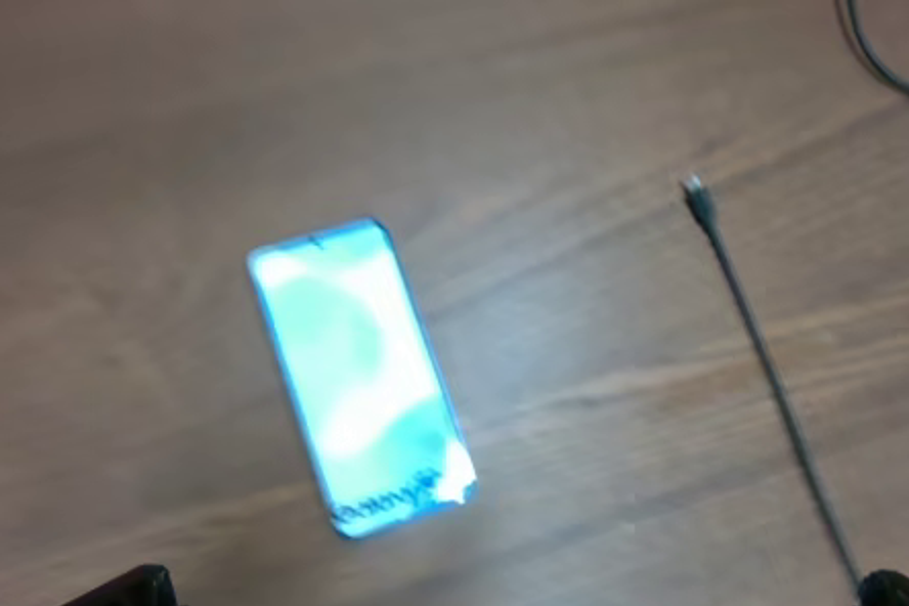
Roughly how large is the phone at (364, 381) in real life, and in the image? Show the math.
True size ≈ 16.0 cm
Edges: (315, 234), (410, 519)
Apparent size = √((410 - 315)² + (519 - 234)²) = 300 px
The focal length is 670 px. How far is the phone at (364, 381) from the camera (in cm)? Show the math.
Depth = focal length · true size / apparent size = 670 · 16.0 / 300 = 35.7 cm
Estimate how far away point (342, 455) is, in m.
0.34
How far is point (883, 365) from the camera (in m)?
0.41
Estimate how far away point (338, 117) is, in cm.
37.7
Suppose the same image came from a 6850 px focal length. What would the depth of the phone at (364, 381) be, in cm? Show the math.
Depth = focal length · true size / apparent size = 6850 · 16.0 / 300 = 365.3 cm
